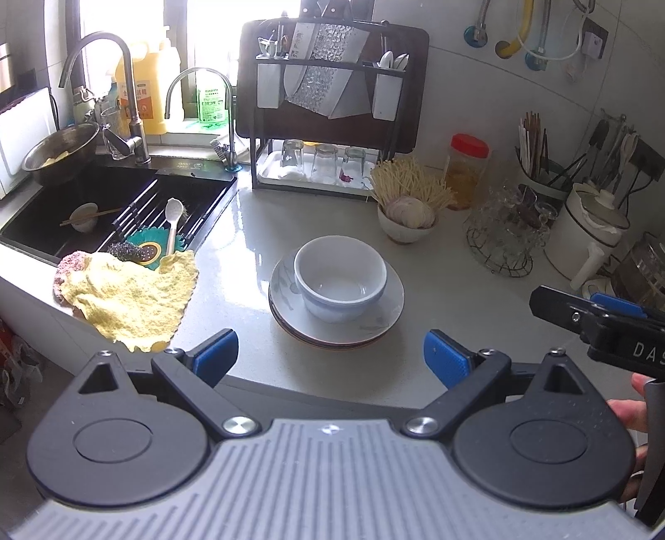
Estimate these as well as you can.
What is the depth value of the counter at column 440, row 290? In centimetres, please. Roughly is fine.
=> 51 cm
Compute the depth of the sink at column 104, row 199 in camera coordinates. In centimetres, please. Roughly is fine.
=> 79 cm
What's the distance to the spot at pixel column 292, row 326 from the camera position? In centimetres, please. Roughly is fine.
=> 37 cm
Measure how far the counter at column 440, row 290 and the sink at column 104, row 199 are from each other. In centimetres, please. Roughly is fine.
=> 100 cm
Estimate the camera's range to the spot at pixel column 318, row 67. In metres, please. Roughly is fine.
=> 0.48 m
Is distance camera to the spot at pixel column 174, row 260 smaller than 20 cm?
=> nope
